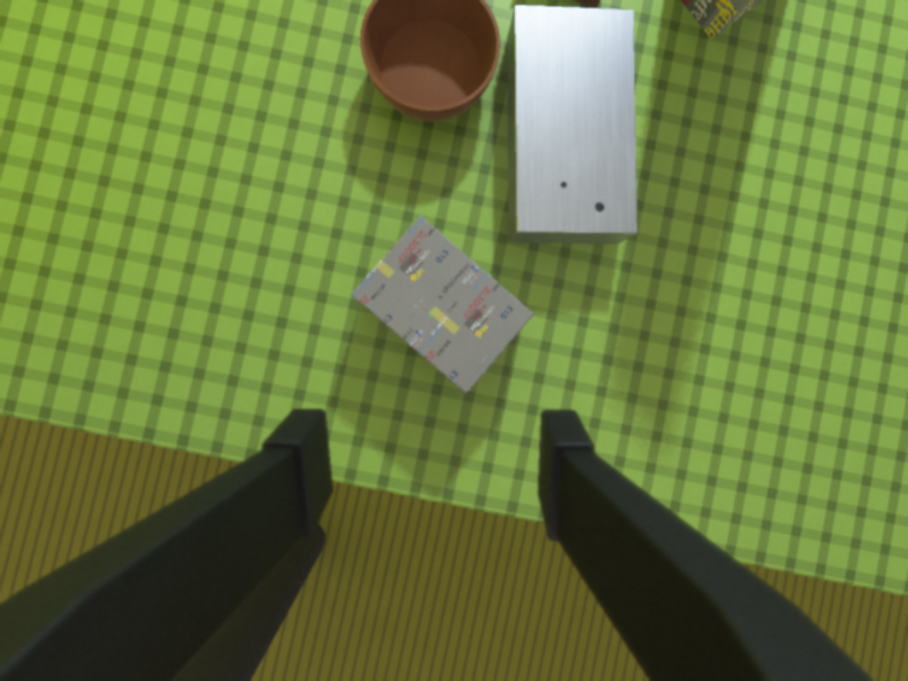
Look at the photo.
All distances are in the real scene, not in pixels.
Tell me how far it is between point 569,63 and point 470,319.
about 18.1 cm
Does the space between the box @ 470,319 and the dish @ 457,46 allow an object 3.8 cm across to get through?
yep
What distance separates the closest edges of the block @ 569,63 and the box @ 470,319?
about 3.5 cm
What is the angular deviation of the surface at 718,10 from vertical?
about 0°
